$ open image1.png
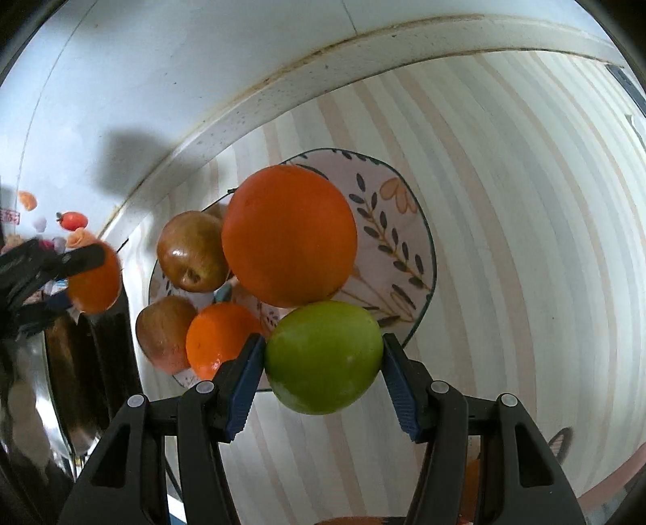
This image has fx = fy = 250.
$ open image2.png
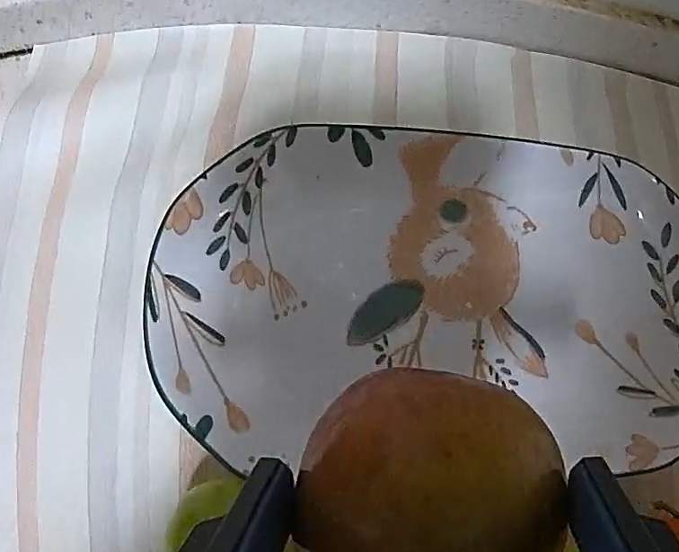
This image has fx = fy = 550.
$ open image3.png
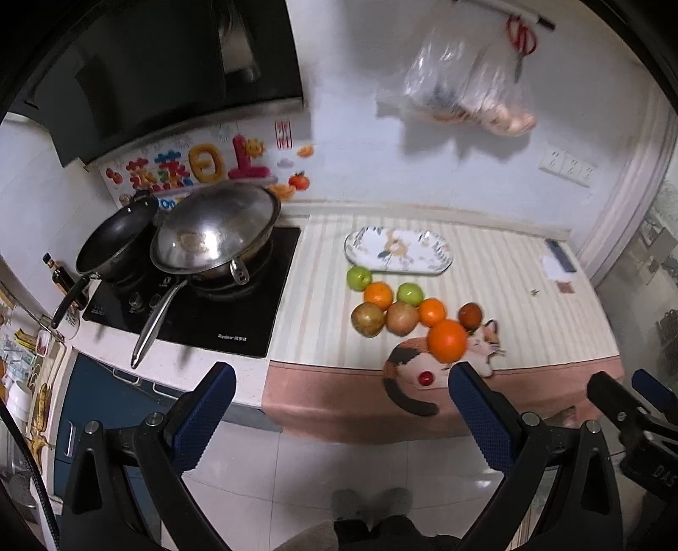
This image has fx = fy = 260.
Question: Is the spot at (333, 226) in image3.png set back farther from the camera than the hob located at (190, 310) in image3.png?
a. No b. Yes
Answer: b

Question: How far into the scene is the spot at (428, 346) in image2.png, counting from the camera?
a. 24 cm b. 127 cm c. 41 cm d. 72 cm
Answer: a

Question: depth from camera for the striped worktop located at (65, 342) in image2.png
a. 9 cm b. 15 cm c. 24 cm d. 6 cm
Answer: c

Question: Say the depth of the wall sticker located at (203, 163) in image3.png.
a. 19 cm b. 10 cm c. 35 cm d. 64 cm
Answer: d

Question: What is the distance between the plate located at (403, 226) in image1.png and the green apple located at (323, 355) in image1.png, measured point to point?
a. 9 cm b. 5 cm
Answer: a

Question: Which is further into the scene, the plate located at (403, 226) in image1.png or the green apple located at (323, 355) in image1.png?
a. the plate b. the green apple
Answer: a

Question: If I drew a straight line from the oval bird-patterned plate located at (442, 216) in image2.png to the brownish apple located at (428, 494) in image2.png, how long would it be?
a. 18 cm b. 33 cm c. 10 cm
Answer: a

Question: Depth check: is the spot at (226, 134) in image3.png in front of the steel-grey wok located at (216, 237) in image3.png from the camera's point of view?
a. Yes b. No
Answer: b

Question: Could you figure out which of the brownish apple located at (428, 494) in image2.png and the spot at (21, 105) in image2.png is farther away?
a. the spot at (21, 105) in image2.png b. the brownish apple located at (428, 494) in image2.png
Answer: a

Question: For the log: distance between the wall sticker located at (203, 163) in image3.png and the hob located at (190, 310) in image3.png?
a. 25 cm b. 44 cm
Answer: b

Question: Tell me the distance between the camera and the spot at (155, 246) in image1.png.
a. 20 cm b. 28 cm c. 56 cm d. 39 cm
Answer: b

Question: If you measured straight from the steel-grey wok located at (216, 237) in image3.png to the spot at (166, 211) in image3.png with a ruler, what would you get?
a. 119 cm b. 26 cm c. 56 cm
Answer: c

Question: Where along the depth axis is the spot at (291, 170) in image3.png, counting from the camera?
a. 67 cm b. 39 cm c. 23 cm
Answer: a

